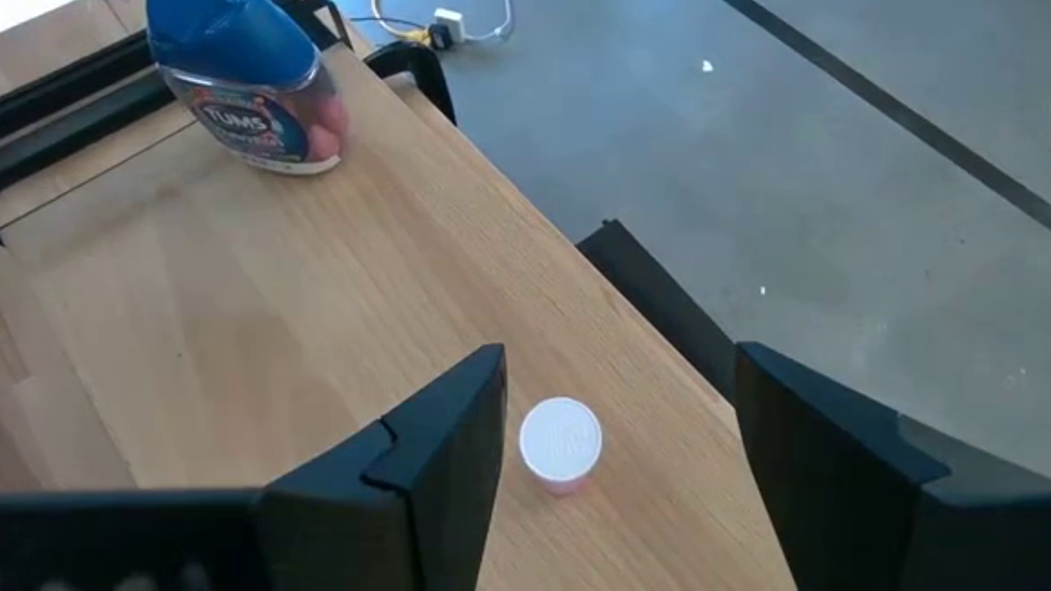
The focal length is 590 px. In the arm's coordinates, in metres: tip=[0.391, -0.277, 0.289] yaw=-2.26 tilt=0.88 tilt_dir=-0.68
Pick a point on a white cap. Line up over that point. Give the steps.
White cap: pixel (562, 441)
Where the gripper would land: (602, 493)
Error right in the image ~ -0.014 m
Error up in the image ~ 0.006 m
Image right, in the arm's axes = (cos(yaw), sin(yaw)) = (cos(-2.26), sin(-2.26)) = (-0.636, -0.772)
Image up, in the arm's axes = (-sin(yaw), cos(yaw)) = (0.772, -0.636)
Move = error right * image right + error up * image up = -0.014 * (-0.636, -0.772) + 0.006 * (0.772, -0.636) = (0.014, 0.007) m
Target = tip + move = (0.391, -0.277) + (0.014, 0.007) = (0.405, -0.270) m
Distance to move = sqrt(0.014**2 + 0.007**2) = 0.016 m
Lined up before the move (within 0.02 m)? 0.016 < 0.02, so yes
